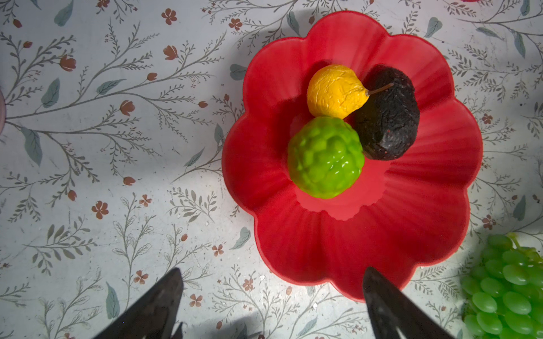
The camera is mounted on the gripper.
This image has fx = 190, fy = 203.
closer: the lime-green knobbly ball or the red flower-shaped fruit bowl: the lime-green knobbly ball
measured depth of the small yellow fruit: 6.9 inches
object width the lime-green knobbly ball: 2.6 inches
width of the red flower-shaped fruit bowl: 9.3 inches
